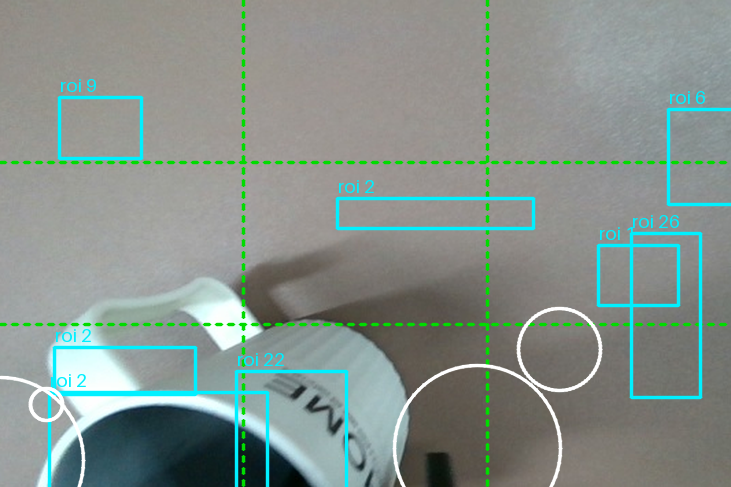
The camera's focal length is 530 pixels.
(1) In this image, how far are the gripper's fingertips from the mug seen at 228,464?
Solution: Around 2.1 inches, I'd say.
